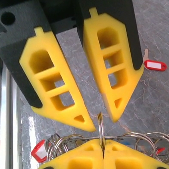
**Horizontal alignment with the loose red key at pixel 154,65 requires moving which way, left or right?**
Right.

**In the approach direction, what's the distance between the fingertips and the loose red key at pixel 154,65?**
26.7 cm.

